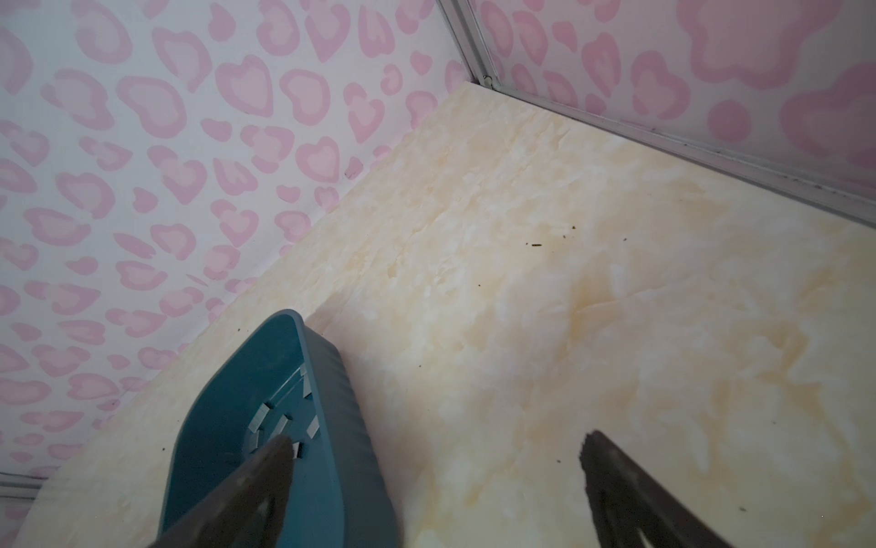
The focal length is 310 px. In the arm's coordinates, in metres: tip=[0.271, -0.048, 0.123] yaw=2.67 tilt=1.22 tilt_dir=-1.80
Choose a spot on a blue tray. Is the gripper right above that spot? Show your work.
Blue tray: at (339, 510)
Going straight down, the gripper lands at: (547, 490)
Offset right in the picture ≈ -0.089 m
Offset up in the picture ≈ -0.008 m
Picture right, in the arm's axes = (cos(yaw), sin(yaw)) = (cos(2.67), sin(2.67)) = (-0.891, 0.454)
Picture up, in the arm's axes = (-sin(yaw), cos(yaw)) = (-0.454, -0.891)
Move = offset right · picture right + offset up · picture up = -0.089 · (-0.891, 0.454) + (-0.008) · (-0.454, -0.891) = (0.083, -0.033) m
Goal = tip + move = (0.271, -0.048) + (0.083, -0.033) = (0.354, -0.081) m
Length of the move = √(0.083² + (-0.033)²) = 0.089 m
Lined up (within 0.02 m)? 0.089 ≥ 0.02, so no
